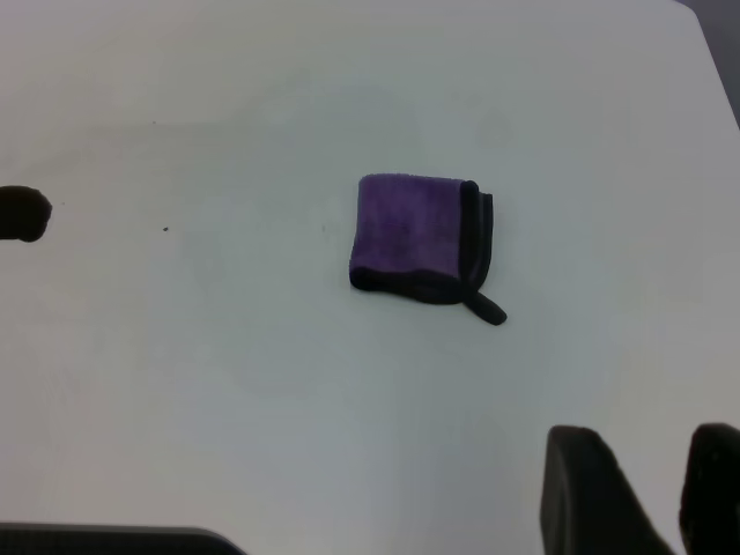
Operator: Depth of the point at column 498, row 223 from the viewer?
(A) 180cm (B) 60cm (C) 35cm (D) 104cm
Robot: (B) 60cm
Operator: How far is the point at column 256, row 156 from where the picture was taken?
(A) 38cm (B) 64cm
Robot: (B) 64cm
Operator: Does the point at column 101, row 148 sit beyond the 100cm mark from the camera?
(A) Yes (B) No
Robot: (B) No
Operator: delta depth the point at column 223, row 155 vs the point at column 140, row 392?
(A) 6cm (B) 13cm
Robot: (B) 13cm
Operator: The point at column 103, row 289 from the point at column 140, row 392, distance?
(A) 37cm (B) 19cm (C) 10cm (D) 5cm
Robot: (C) 10cm
Operator: What depth does the camera see the point at column 607, row 423 at?
(A) 35cm (B) 24cm (C) 50cm
Robot: (C) 50cm
Operator: How far away does the point at column 103, row 289 sit from the point where this was shot?
(A) 223cm (B) 56cm (C) 28cm (D) 112cm
Robot: (B) 56cm
Operator: What distance separates the point at column 223, row 155 from the point at column 498, row 223?
(A) 14cm (B) 47cm (C) 25cm (D) 87cm
Robot: (C) 25cm
